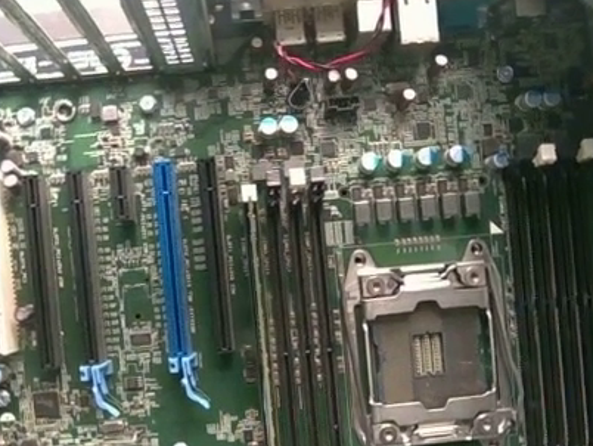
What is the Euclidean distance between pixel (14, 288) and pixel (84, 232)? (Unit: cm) 4.5 cm
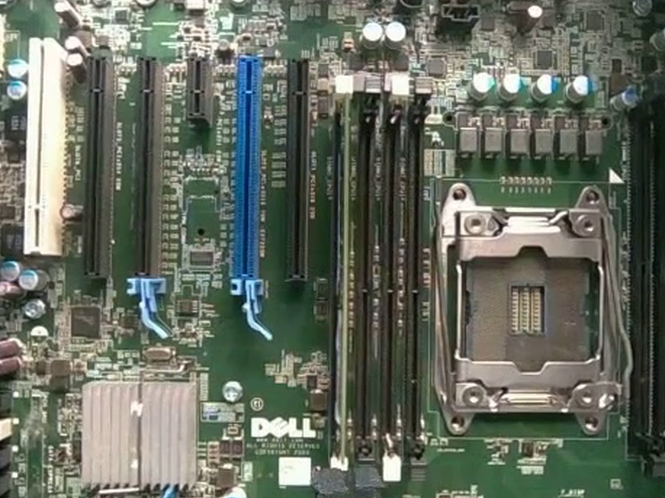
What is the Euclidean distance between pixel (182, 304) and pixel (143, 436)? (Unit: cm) 5.5 cm
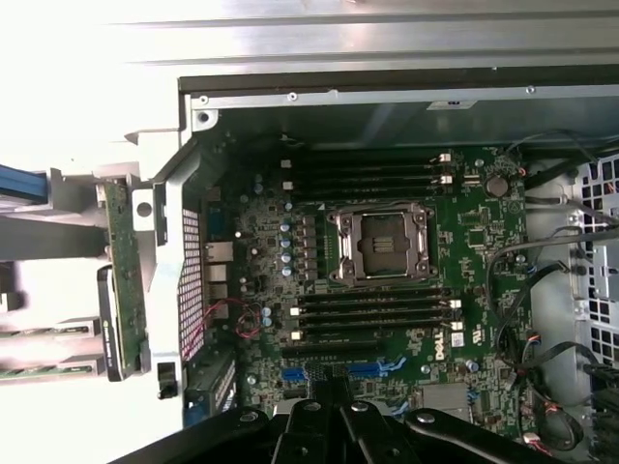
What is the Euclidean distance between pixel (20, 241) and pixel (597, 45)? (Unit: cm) 54.9 cm
